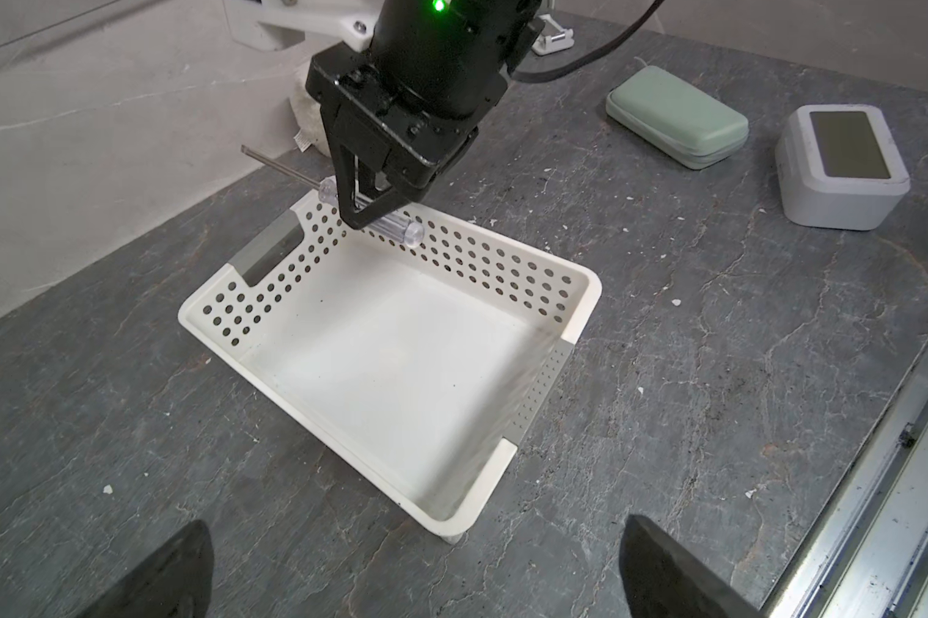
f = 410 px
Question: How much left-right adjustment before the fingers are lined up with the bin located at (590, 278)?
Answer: right: 0.133 m

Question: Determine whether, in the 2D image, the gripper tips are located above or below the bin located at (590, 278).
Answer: below

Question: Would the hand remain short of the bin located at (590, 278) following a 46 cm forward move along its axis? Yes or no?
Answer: no

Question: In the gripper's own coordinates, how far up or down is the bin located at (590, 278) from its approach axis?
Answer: down: 0.028 m

